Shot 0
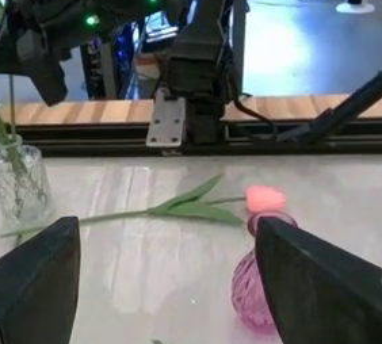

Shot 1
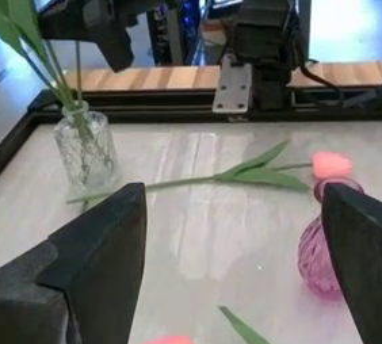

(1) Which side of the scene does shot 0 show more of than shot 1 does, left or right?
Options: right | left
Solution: right
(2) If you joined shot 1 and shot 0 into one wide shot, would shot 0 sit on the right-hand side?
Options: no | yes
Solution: yes
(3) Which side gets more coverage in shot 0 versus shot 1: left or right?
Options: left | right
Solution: right
